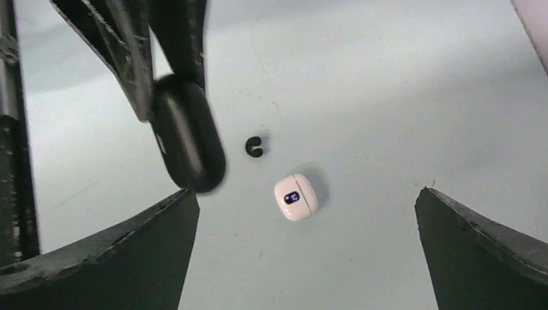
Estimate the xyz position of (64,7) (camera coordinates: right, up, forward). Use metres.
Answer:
(-0.103, 0.073, 0.201)

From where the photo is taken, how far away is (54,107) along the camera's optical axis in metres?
0.522

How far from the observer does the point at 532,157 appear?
1.641 feet

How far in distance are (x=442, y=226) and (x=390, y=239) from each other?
0.376 m

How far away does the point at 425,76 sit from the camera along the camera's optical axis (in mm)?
534

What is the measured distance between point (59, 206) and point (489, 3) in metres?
0.660

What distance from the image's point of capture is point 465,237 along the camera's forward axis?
0.327 ft

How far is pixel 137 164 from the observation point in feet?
1.645

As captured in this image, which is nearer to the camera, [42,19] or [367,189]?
[367,189]

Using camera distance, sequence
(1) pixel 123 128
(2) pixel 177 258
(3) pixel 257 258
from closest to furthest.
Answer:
(2) pixel 177 258, (3) pixel 257 258, (1) pixel 123 128

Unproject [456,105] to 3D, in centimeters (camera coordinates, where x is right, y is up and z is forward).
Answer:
(25.5, 7.0, 52.2)

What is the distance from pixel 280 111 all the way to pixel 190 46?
1.052 feet

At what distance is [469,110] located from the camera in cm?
52.0

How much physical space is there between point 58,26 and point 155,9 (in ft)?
1.387

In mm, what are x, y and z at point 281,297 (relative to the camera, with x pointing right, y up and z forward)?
(9, -166, 456)

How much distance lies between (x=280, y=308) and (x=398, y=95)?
1.033ft

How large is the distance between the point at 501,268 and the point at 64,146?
1.731 ft

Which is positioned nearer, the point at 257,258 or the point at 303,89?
the point at 257,258

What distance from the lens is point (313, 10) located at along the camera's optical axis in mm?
563

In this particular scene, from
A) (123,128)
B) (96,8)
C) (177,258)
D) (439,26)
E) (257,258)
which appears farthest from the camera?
(439,26)

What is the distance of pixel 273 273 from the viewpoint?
1.523 ft

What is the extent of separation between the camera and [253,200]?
48.8 cm

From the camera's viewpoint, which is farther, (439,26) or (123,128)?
(439,26)
